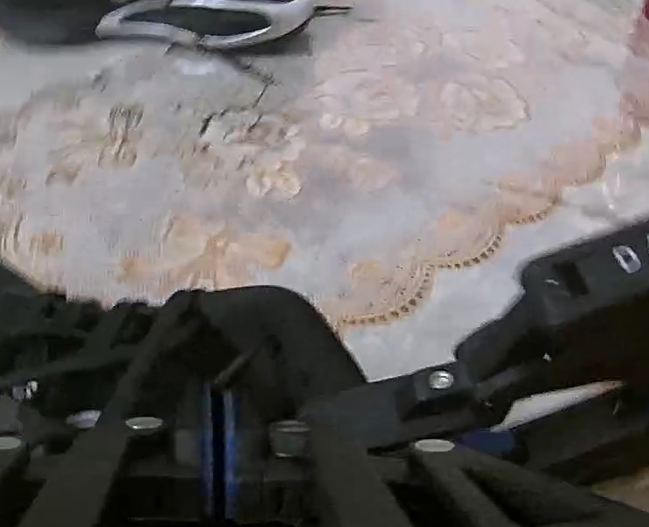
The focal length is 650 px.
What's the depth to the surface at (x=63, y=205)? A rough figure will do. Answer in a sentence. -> The surface at (x=63, y=205) sits about 361 millimeters away.
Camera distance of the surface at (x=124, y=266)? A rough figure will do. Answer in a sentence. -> The surface at (x=124, y=266) sits about 332 millimeters away.
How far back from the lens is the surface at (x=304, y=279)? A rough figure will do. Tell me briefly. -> About 334 millimeters from the camera.
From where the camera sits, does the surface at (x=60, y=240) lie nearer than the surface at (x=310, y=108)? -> yes
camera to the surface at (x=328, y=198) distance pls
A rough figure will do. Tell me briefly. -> Estimated at 379 millimeters.
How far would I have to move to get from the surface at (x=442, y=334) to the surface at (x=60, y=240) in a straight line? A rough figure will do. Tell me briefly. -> ~210 millimeters
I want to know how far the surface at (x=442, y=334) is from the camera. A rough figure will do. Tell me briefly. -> Close to 316 millimeters.
